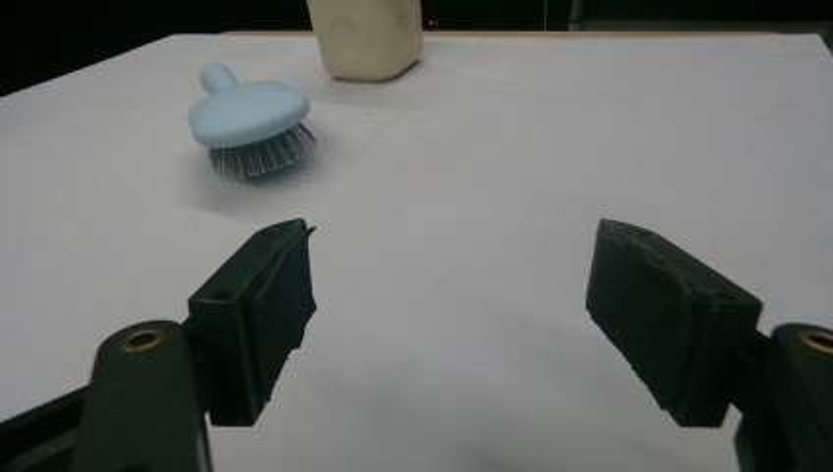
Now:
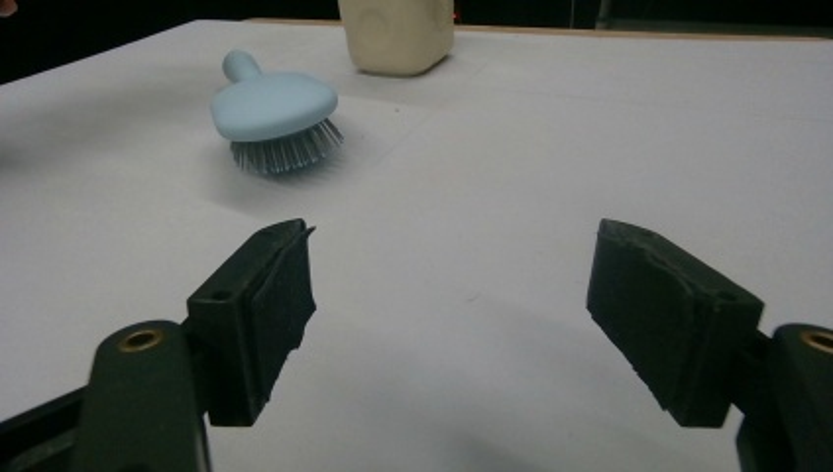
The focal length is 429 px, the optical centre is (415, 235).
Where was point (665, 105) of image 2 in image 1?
[621, 100]
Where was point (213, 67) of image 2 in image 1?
[190, 79]
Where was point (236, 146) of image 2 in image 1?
[214, 152]
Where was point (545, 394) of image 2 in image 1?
[504, 364]
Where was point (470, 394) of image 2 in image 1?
[436, 367]
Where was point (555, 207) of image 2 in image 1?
[516, 197]
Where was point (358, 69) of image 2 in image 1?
[332, 77]
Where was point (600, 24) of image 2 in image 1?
[572, 26]
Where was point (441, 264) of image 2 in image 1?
[410, 254]
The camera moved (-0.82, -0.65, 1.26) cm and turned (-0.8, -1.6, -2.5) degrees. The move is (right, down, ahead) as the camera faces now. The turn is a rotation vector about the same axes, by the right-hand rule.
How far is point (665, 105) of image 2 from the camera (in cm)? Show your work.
Match in image 1: (621, 100)
Lens distortion: small
With the camera's turn undone = (621, 100) rotated by (0.8, 1.6, 2.5) degrees = (643, 101)
Shift in x = 643 − 665 = -22 px
Pixels from centre = 643 − 415 = 228 px
Depth = (focal length × move right − pixels from centre × move ahead) / shift = (429 × (-0.82) − 228 × 1.26) / (-22) = (-351.78 − 287.28) / (-22) = -639.06 / (-22) = 29.0 cm
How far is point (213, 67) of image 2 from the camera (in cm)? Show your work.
Match in image 1: (190, 79)
Lens distortion: small
With the camera's turn undone = (190, 79) rotated by (0.8, 1.6, 2.5) degrees = (211, 65)
Shift in x = 211 − 213 = -2 px, too small to triangulate
Depth by eye ≈ 44.8 cm
